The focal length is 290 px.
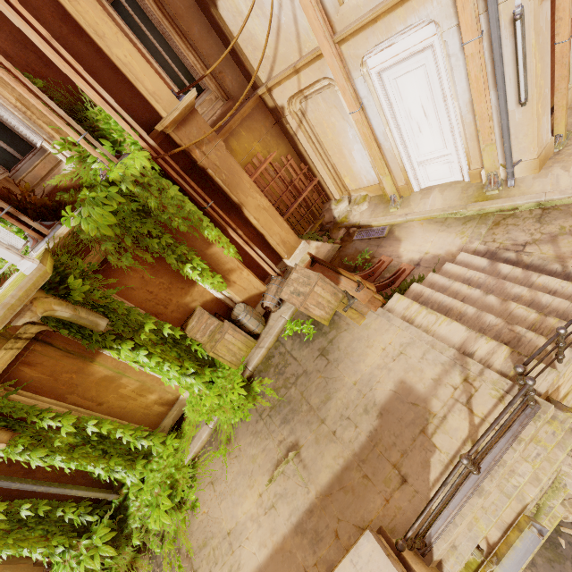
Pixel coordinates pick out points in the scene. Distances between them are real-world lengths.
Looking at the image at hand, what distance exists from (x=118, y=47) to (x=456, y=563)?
886 cm

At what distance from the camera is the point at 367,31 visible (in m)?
5.84

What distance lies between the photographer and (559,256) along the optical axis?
558 centimetres

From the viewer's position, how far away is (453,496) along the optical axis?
11.1 ft

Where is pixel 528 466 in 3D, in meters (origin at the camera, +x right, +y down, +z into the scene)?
(3.08, 2.30, 3.63)

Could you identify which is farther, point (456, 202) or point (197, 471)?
point (456, 202)

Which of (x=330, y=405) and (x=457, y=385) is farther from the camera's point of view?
(x=330, y=405)

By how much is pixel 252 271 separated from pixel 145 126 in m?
3.82

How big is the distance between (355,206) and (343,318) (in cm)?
499

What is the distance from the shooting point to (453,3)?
5.03 metres

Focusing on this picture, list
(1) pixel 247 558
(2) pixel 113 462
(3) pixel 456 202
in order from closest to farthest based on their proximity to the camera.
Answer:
(1) pixel 247 558 < (2) pixel 113 462 < (3) pixel 456 202

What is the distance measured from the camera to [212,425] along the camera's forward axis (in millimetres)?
6410

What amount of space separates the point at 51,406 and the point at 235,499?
12.7 feet

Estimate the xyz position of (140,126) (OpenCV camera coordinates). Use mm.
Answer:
(-2726, -2994, 5367)

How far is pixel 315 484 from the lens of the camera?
181 inches

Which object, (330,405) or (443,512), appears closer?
(443,512)

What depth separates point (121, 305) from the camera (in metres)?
5.51

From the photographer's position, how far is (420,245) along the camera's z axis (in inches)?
299

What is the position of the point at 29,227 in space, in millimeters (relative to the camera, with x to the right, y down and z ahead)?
(-4263, -975, 4762)

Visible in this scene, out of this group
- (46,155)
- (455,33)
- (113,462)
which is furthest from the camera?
(113,462)

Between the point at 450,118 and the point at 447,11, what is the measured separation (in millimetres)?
2045

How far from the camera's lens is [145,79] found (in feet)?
16.4

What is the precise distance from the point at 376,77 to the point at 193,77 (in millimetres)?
4652
